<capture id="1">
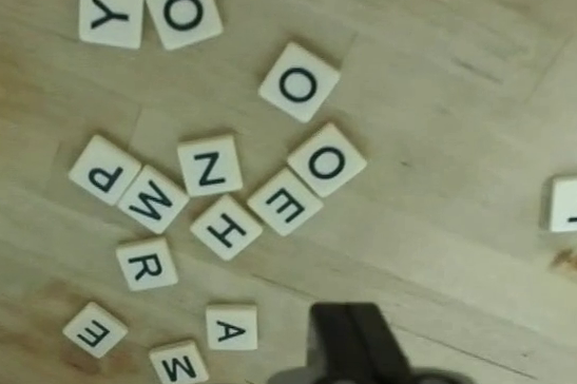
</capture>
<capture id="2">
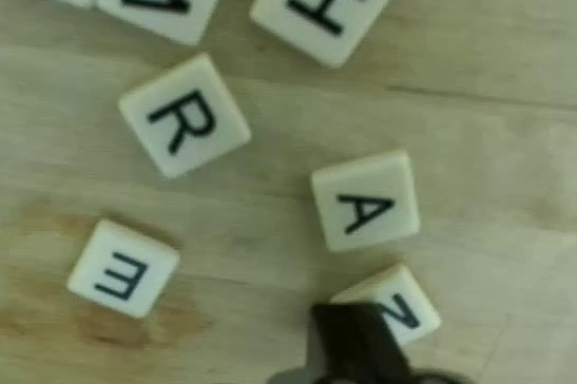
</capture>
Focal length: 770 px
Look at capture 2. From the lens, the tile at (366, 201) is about 15 centimeters away.
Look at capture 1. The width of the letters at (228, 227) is 2 centimeters.
